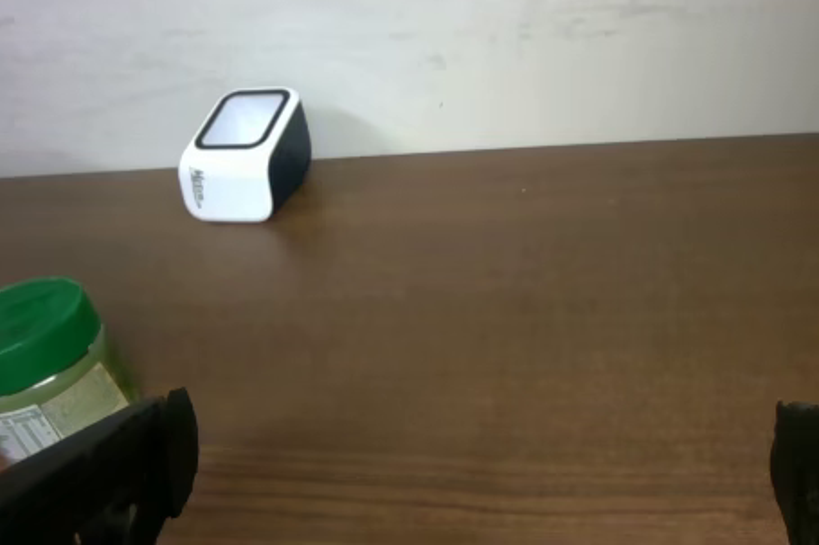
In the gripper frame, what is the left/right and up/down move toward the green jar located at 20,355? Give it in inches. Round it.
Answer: 8 in to the left, 4 in down
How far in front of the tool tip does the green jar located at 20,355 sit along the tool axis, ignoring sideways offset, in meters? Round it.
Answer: ~0.14 m
